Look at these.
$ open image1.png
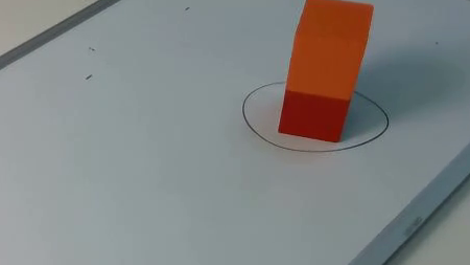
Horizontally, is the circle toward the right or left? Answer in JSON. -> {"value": "right"}
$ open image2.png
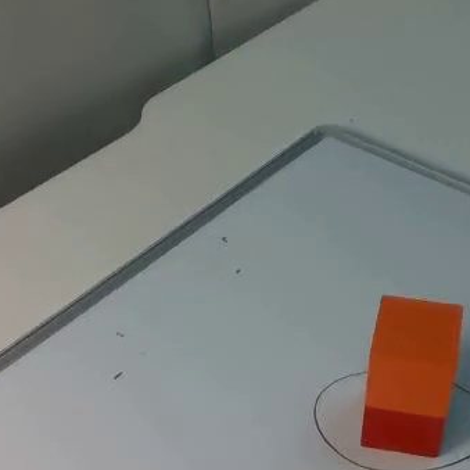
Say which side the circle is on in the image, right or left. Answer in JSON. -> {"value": "right"}
